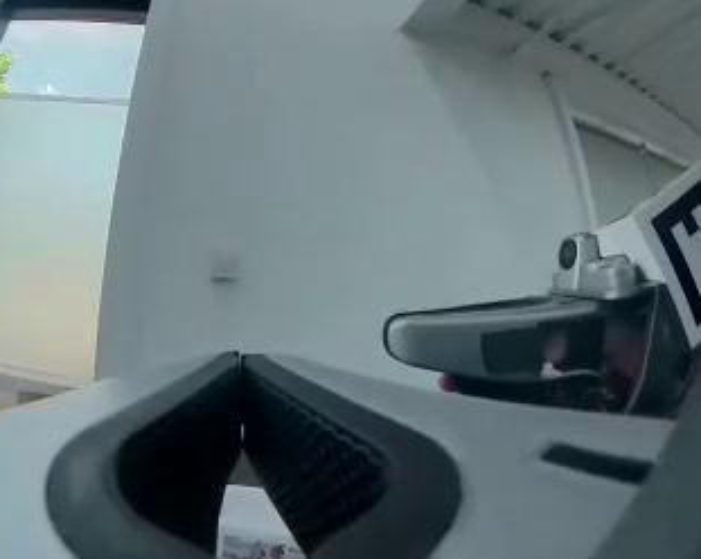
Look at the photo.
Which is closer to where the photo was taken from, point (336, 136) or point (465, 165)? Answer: Point (336, 136)
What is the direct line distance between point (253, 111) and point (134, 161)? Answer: 18.2 in
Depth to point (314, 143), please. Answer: 45.9 in
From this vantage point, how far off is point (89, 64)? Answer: 40.2 in
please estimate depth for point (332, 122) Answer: 47.4 in
